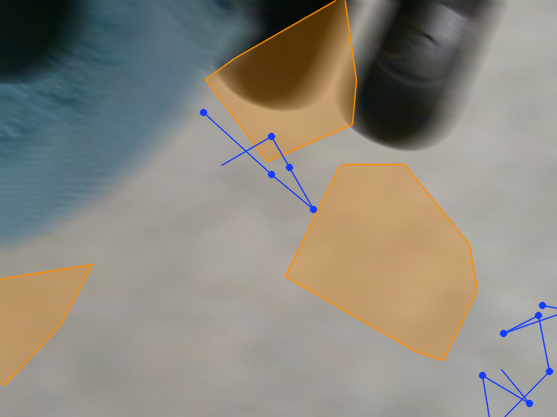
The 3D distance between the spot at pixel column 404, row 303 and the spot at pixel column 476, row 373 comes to 3.7in.
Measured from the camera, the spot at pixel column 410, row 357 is 27.9in away.
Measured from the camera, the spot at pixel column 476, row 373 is 28.7in away.
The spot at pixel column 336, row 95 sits 26.9in from the camera.
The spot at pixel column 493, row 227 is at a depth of 28.9in.
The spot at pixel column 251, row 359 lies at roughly 25.9in from the camera.
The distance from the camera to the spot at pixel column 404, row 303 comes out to 27.8in.
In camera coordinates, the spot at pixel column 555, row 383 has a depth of 29.8in.
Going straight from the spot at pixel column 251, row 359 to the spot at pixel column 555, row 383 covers 11.5in.
